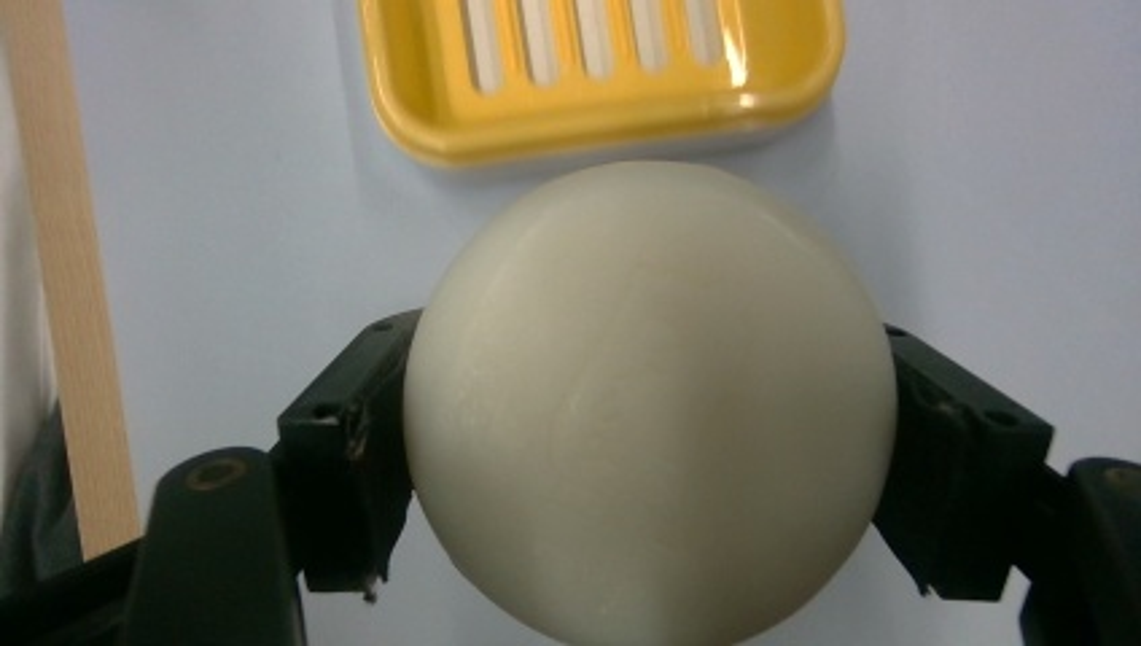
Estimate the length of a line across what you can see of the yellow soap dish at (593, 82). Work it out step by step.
True size ≈ 12.5 cm
Edges: (370, 83), (832, 83)
Size in pixels = 832 − 370 = 462 px
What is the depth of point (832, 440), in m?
0.064
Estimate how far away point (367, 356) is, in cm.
7.6
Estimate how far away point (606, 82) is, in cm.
18.3
